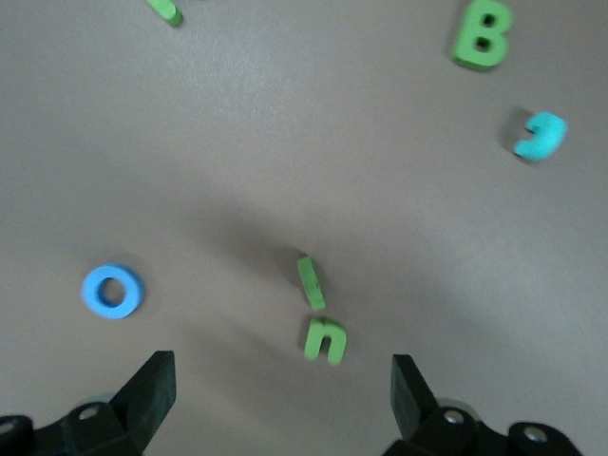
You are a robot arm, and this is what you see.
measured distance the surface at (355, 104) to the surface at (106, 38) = 143 millimeters.
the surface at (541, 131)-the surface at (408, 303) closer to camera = The surface at (541, 131).
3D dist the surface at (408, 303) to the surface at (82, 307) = 206 millimeters.
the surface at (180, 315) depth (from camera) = 233 millimeters.
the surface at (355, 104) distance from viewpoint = 210 millimeters.
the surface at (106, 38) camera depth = 201 millimeters.
